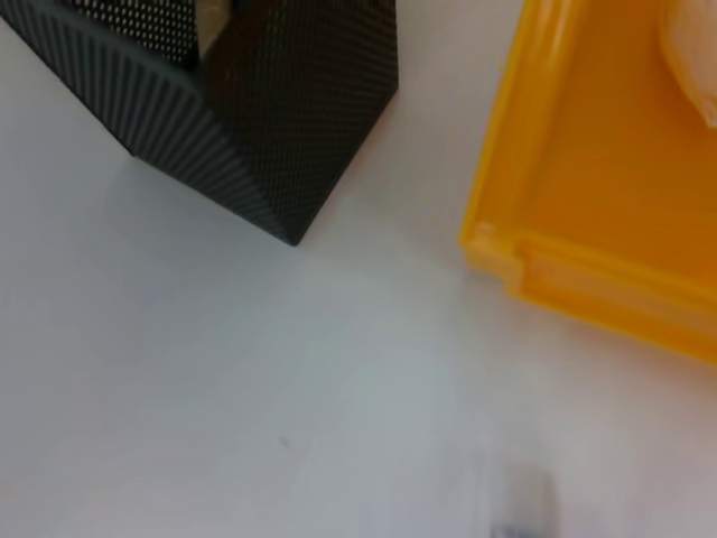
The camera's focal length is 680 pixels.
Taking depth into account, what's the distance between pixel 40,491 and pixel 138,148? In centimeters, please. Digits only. 11.4
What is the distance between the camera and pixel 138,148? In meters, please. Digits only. 0.226
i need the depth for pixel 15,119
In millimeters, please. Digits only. 252
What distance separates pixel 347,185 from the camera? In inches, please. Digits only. 9.3
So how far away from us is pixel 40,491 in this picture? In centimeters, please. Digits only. 21.5
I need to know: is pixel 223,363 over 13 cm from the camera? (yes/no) yes
